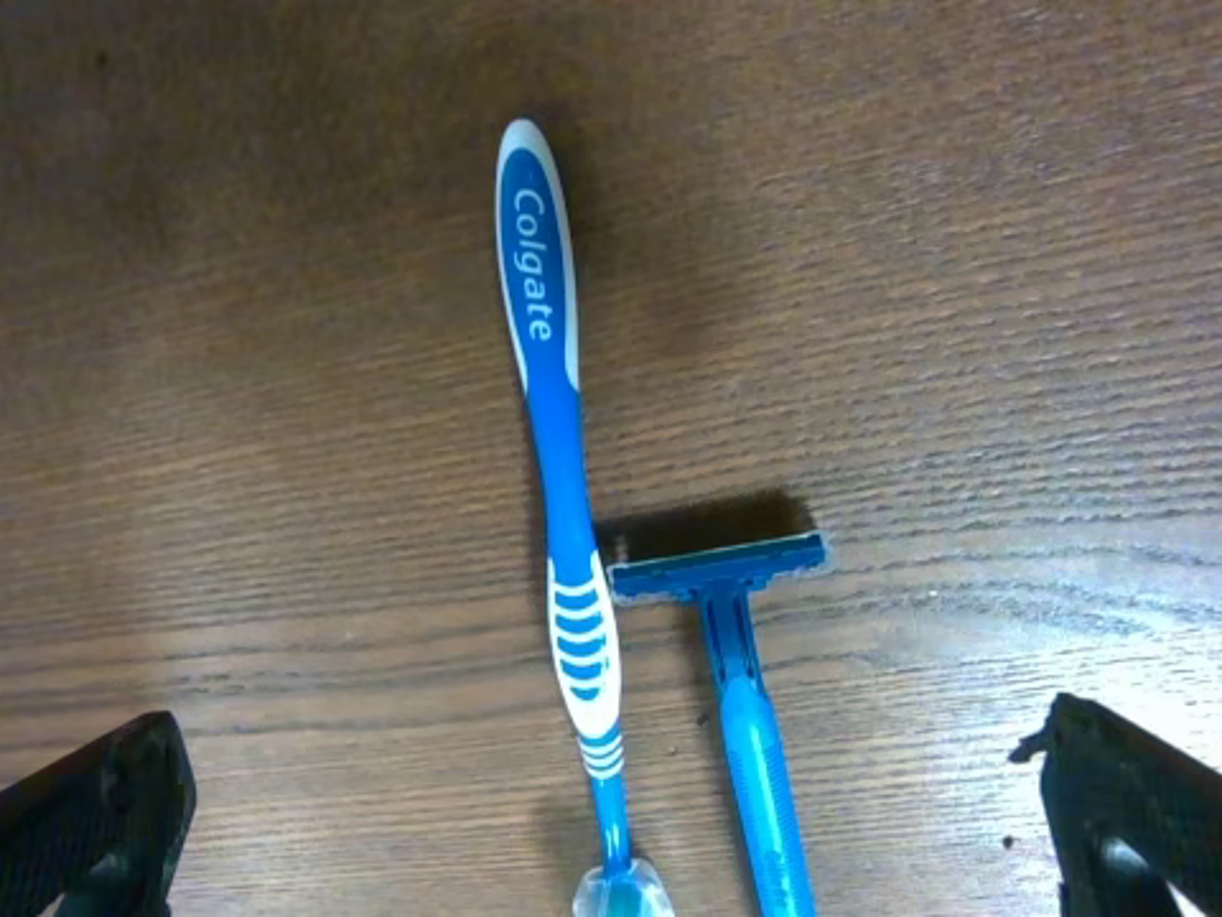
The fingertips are 75 mm off the table.
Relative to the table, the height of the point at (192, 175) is 0 mm.
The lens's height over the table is 158 mm.
